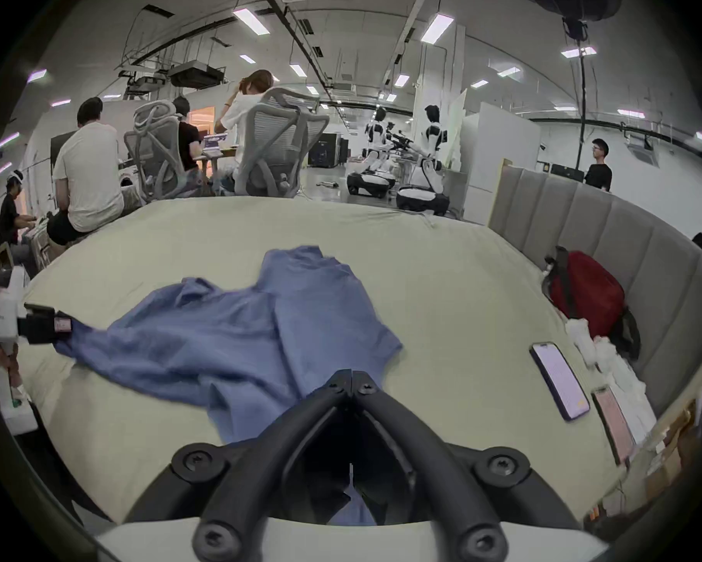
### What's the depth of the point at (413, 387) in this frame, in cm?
25

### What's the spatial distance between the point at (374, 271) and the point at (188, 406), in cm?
42

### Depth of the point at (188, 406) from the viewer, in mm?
178

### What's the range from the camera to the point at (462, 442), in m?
0.18

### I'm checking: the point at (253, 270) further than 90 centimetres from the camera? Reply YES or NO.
NO

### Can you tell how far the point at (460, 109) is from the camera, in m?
2.41

